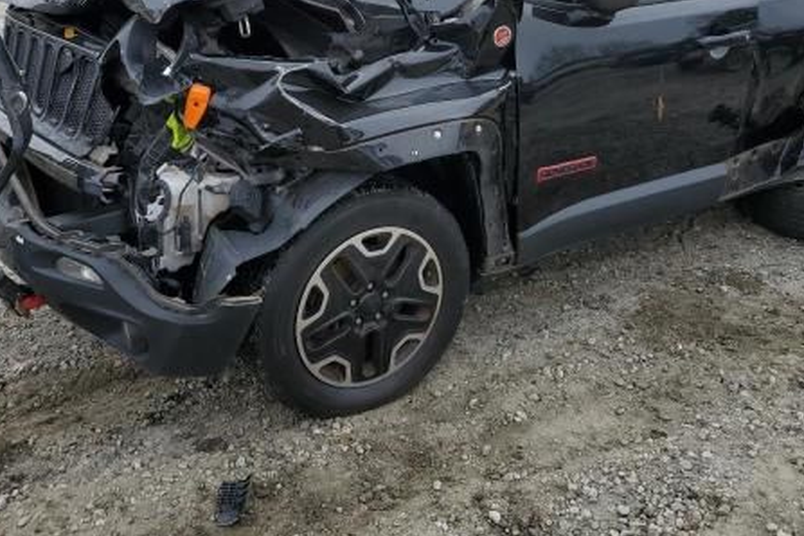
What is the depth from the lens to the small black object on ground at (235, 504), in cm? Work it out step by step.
Edge pixels: (235, 478), (226, 527)
True size parallel to the image plane ~ 15.5 cm
Size in pixels = sqrt((235 - 226)**2 + (527 - 478)**2) = 50 px
Focal length ~ 920 px
Depth = focal length * true size / size in pixels = 920 * 15.5 / 50 = 285.2 cm
